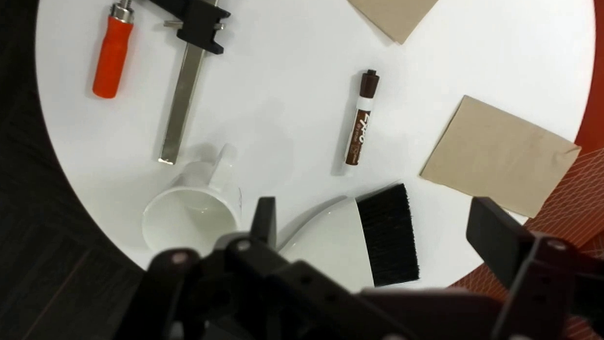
<question>Distance of the spot at <546, 320> relative to the marker at <362, 120>? Report lengths in millimeters.</question>
<answer>323mm</answer>
<question>Which of the two, the spot at <362, 34> or the spot at <513, 150>, is further from the camera?</question>
<answer>the spot at <513, 150></answer>
<question>What's the camera's distance to the spot at <32, 272>? Report lengths in millimeters.</question>
<answer>1419mm</answer>
<question>the depth at the marker at <362, 120>? Report lengths in millimeters.</question>
<answer>386mm</answer>
